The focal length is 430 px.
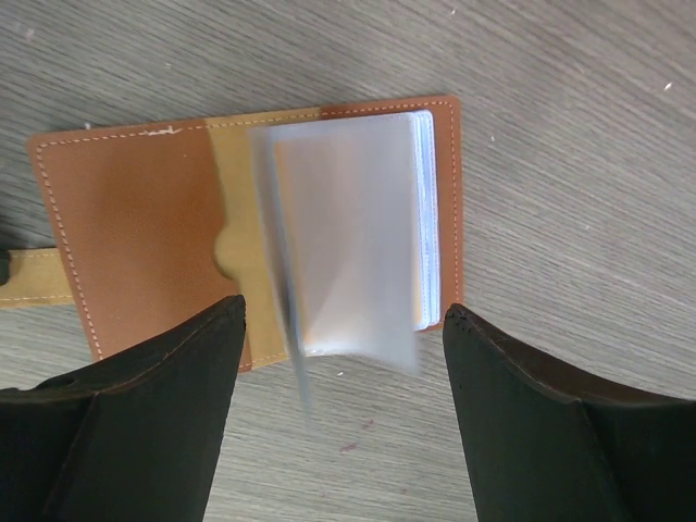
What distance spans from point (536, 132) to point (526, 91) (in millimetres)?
18

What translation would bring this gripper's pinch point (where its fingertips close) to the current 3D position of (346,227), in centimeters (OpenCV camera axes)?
(0.1, -3.2, 2.8)

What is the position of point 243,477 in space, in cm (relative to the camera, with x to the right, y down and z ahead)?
(-5.2, 10.5, 20.5)

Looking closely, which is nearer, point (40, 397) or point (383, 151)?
point (40, 397)

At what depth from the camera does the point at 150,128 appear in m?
0.15

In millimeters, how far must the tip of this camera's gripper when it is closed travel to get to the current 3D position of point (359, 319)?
43

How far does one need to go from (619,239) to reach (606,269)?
0.02 metres

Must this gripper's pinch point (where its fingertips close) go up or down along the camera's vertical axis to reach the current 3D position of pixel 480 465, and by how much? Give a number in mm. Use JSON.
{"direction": "down", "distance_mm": 34}

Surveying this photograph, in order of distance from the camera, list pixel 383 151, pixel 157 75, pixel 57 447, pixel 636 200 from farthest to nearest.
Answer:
pixel 636 200, pixel 383 151, pixel 157 75, pixel 57 447

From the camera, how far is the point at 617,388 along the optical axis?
7.7 cm

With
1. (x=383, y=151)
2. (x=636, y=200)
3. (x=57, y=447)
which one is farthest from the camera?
(x=636, y=200)

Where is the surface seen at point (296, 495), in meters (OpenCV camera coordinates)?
(-0.027, 0.119, 0.215)

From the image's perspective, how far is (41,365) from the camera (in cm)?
17.0

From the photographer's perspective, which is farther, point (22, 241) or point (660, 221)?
point (660, 221)

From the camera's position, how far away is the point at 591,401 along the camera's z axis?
0.06 meters

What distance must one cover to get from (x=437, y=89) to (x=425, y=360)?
0.12 m

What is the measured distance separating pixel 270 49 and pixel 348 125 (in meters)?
0.04

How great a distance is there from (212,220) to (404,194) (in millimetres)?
78

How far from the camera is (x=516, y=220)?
0.647ft

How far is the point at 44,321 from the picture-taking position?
0.544 feet

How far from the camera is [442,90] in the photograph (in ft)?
0.57

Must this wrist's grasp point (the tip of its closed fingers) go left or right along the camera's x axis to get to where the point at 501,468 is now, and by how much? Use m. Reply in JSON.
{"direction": "right", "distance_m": 0.036}

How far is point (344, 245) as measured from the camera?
0.18 metres

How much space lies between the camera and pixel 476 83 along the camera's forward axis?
17.6 cm

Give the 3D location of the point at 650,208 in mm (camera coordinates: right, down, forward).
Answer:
(151, -26, 211)

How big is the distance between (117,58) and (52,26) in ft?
0.07
